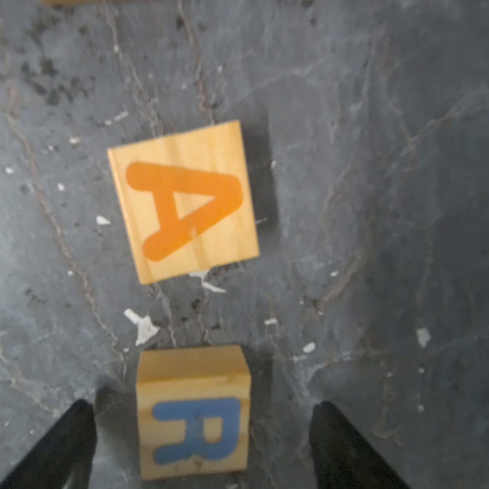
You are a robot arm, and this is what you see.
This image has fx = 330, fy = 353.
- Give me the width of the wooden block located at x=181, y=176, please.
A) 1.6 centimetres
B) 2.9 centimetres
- B) 2.9 centimetres
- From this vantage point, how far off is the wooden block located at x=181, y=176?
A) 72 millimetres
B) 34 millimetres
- A) 72 millimetres
